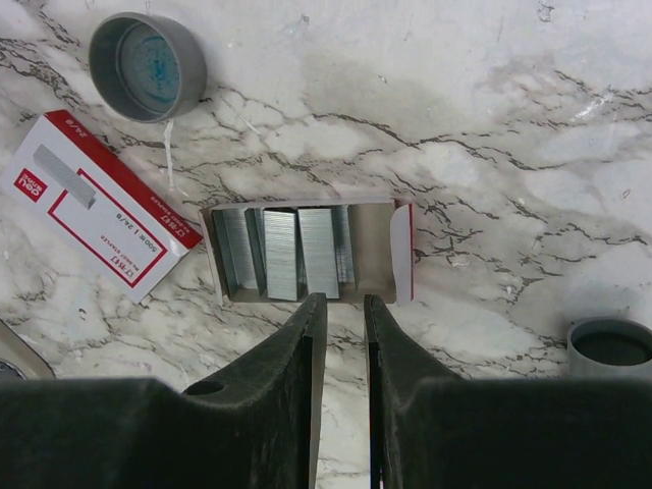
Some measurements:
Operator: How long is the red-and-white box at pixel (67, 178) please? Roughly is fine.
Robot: I'd guess 7cm.
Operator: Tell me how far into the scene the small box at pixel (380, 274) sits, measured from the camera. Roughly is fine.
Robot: 17cm from the camera.
